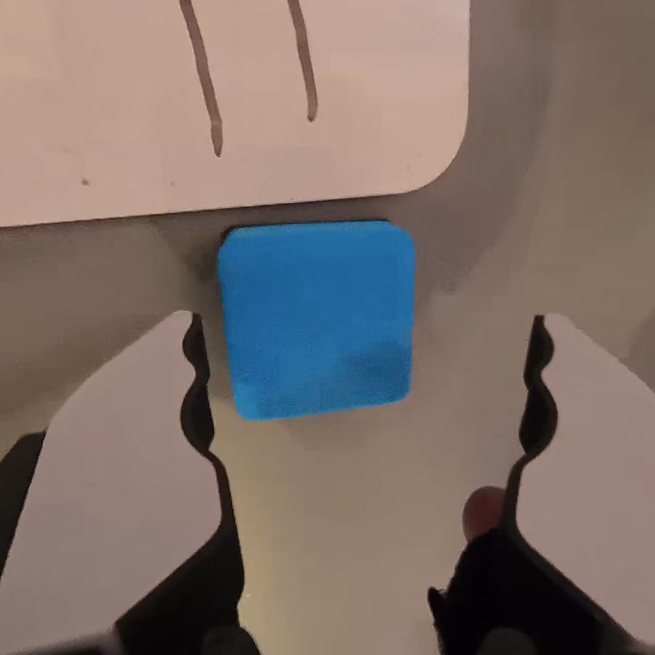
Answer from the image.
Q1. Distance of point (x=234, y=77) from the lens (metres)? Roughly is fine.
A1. Approx. 0.14 m

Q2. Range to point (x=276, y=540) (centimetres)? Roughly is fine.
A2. Approx. 19 cm

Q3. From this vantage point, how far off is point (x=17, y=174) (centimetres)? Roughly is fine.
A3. Approx. 14 cm

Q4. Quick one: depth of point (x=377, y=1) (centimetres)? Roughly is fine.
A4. Approx. 14 cm

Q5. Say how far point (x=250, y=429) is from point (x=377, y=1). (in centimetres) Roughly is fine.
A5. Approx. 12 cm

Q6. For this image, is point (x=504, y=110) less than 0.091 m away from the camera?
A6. No

